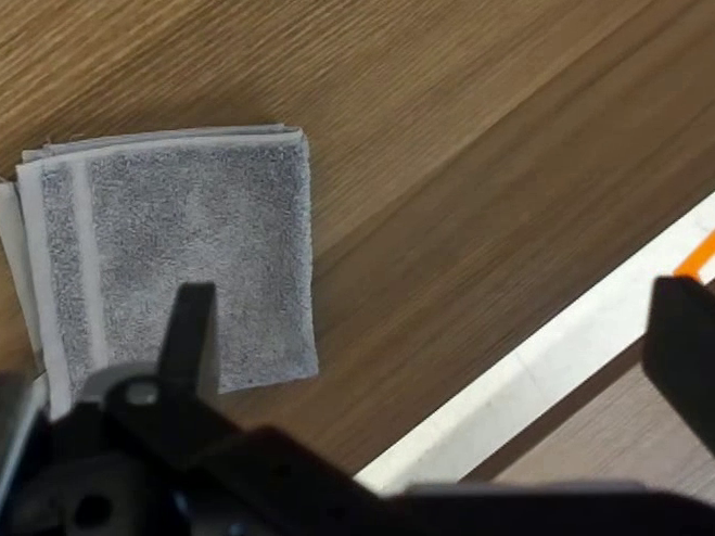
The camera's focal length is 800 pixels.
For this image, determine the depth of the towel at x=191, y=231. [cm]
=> 45.5
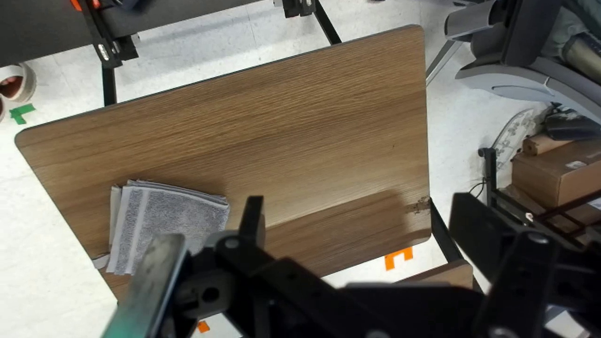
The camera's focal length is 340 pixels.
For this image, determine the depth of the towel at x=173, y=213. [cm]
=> 54.2
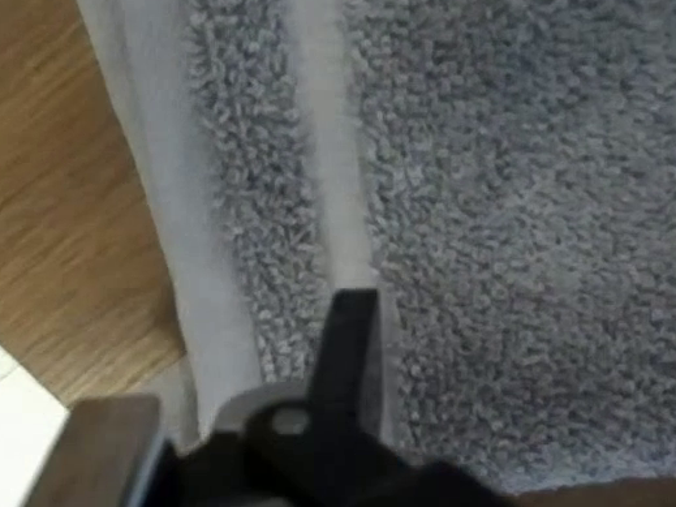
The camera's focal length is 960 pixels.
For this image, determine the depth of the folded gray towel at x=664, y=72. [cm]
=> 16.2
